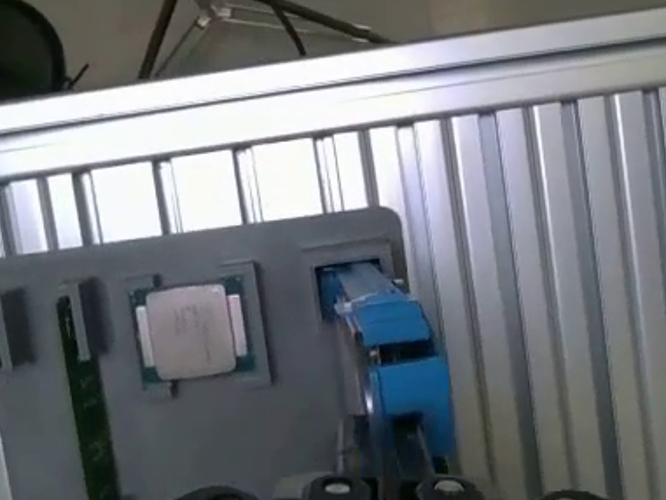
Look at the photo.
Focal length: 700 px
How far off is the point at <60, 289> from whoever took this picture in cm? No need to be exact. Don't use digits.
thirty-one centimetres
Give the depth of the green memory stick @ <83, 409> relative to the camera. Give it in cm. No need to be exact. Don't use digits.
thirty-one centimetres
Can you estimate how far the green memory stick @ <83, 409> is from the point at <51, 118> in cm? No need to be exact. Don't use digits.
fourteen centimetres
